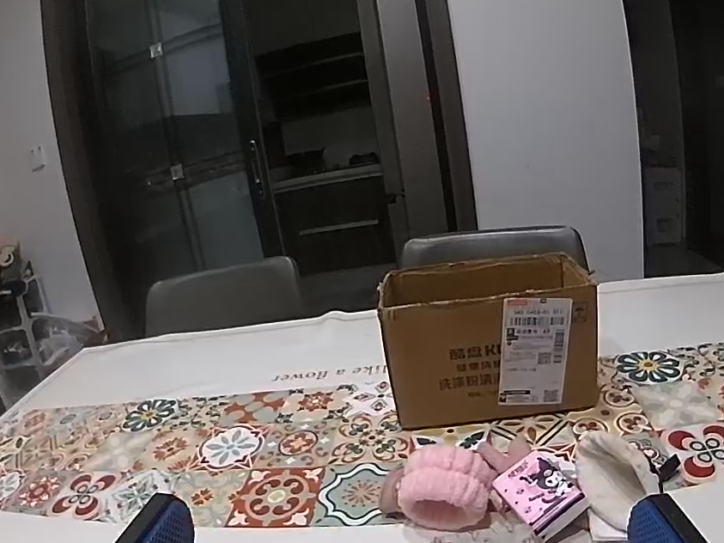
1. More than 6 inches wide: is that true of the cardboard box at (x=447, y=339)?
Yes.
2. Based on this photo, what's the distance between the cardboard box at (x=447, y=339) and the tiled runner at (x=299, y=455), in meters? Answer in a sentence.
The cardboard box at (x=447, y=339) and the tiled runner at (x=299, y=455) sit about 0.217 meters from each other.
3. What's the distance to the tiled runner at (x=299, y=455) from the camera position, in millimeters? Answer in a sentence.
From where the picture was taken, the tiled runner at (x=299, y=455) is about 591 millimeters away.
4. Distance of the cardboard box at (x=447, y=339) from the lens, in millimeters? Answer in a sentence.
The cardboard box at (x=447, y=339) appears at a camera distance of 553 millimeters.
